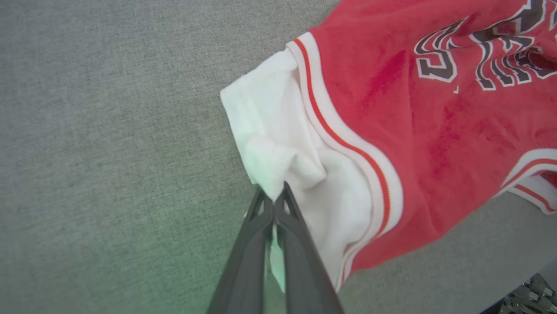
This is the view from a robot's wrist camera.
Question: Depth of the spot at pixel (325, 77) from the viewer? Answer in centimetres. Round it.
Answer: 13 centimetres.

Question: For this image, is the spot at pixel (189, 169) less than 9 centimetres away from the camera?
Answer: No.

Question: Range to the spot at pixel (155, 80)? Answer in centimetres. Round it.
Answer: 12 centimetres.

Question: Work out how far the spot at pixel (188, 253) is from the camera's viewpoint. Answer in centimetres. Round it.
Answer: 11 centimetres.

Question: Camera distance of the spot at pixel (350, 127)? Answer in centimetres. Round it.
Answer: 13 centimetres.

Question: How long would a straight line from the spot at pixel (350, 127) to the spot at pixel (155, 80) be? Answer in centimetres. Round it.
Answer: 12 centimetres.

